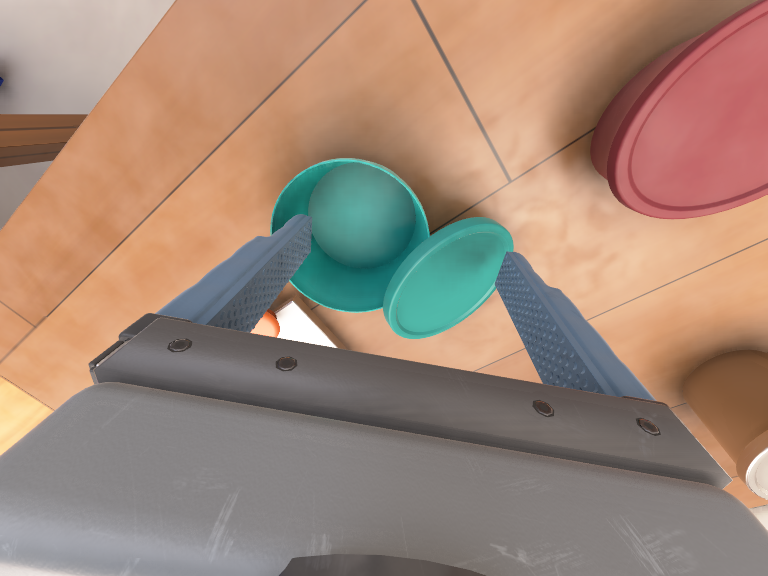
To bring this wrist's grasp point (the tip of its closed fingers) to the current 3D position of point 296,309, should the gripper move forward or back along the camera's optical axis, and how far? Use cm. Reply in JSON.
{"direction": "forward", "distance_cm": 6.9}

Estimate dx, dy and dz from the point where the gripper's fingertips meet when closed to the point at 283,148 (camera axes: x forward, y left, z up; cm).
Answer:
(2.3, 8.5, 7.5)

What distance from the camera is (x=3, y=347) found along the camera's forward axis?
0.344 meters

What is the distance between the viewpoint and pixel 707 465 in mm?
66

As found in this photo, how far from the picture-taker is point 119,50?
33.62 inches

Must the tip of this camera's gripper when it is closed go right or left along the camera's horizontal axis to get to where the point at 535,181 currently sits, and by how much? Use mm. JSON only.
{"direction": "right", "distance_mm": 92}

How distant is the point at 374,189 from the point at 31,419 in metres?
0.513

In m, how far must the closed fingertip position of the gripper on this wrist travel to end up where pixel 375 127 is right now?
0.088

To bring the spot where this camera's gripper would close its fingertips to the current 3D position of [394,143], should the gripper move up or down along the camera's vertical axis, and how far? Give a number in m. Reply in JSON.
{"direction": "up", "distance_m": 0.076}

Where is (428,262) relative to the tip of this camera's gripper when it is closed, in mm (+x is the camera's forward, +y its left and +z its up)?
(-11, -13, -8)

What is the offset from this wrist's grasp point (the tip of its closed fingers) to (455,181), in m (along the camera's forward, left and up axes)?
(0.024, -0.037, 0.052)

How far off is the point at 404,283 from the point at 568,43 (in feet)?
0.559

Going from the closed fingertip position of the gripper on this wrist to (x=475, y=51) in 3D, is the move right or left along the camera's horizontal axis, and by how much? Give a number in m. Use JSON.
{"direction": "right", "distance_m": 0.041}

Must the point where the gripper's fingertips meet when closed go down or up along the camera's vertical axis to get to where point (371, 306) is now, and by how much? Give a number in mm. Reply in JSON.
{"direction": "down", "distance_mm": 36}

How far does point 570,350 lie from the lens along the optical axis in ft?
0.386

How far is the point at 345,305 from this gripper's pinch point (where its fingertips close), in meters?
0.058

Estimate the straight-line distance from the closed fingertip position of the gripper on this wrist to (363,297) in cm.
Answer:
5.0

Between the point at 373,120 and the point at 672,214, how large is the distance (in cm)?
18.4

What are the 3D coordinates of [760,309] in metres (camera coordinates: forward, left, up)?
(0.259, -0.301, -0.017)

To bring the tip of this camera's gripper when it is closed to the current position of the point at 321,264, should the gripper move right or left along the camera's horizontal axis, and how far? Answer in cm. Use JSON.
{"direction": "left", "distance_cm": 6.2}
